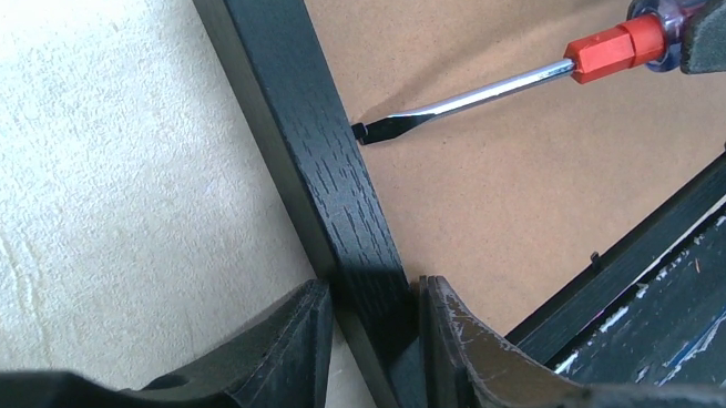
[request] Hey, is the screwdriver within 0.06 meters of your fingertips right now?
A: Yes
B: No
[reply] B
